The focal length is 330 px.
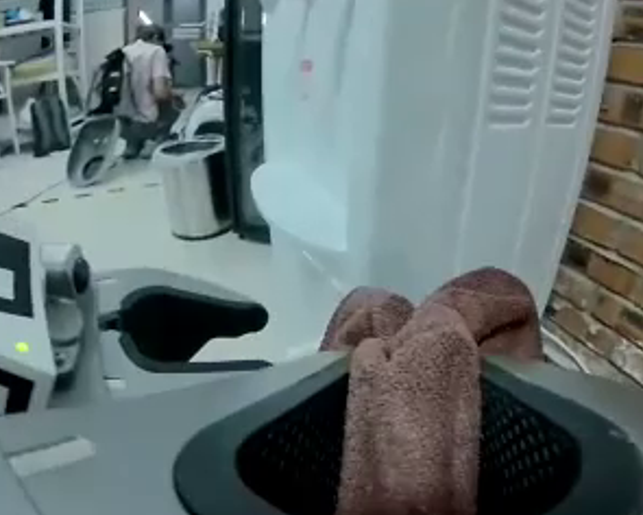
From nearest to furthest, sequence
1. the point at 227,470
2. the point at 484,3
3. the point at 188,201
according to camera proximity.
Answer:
the point at 227,470 → the point at 484,3 → the point at 188,201

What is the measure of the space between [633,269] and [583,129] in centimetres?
26.3

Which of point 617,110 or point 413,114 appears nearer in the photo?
point 413,114

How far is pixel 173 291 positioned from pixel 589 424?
0.731ft

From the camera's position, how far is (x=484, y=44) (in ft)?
0.518

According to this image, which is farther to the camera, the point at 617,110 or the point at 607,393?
the point at 617,110

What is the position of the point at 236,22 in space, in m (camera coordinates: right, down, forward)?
(-0.281, -0.650, 0.814)

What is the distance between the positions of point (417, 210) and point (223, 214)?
3.664ft

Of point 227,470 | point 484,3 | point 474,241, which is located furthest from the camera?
point 474,241

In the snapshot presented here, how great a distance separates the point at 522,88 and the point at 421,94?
97mm

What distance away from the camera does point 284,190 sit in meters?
0.333

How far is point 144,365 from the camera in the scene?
6.74 inches

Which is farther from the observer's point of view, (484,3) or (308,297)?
(308,297)

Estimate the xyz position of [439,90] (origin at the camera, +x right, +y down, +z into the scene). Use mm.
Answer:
(65, -96, 164)

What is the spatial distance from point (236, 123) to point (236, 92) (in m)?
0.093

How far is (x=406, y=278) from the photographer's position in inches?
9.00

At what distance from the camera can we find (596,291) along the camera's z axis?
40.8cm

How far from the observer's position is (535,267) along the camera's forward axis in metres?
0.309

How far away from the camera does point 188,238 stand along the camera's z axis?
3.975 feet

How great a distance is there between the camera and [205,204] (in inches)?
45.84

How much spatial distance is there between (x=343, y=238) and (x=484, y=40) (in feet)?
0.557

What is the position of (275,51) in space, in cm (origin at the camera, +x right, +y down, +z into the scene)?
(-6.6, -24.1, 35.3)

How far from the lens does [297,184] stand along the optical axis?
0.344 m
